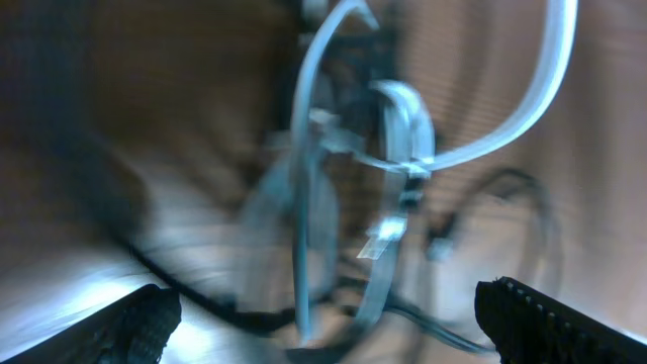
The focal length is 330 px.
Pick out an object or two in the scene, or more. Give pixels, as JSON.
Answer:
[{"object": "white cord", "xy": [304, 203]}]

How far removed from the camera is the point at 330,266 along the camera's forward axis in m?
0.168

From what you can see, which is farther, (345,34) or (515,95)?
(515,95)

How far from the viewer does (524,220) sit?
294 mm

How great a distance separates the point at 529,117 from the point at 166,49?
0.879ft

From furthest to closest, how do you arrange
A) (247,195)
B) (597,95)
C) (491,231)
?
(597,95)
(491,231)
(247,195)

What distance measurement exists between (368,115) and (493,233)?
170 mm

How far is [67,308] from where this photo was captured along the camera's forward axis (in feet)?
0.344

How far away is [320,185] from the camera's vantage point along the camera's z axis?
0.510 ft

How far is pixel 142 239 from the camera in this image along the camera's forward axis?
11.4 cm

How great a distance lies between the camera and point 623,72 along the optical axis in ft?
1.248

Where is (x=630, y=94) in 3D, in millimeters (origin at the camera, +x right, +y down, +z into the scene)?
(384, -111, 410)

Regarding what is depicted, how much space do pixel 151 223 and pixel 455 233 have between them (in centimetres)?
19.3

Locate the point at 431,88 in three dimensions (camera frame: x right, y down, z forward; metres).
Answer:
(0.061, -0.054, 0.189)

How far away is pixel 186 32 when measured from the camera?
0.364 feet

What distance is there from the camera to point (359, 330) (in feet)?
0.626

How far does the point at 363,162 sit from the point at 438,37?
0.282 ft

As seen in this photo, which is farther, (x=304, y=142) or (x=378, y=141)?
(x=378, y=141)
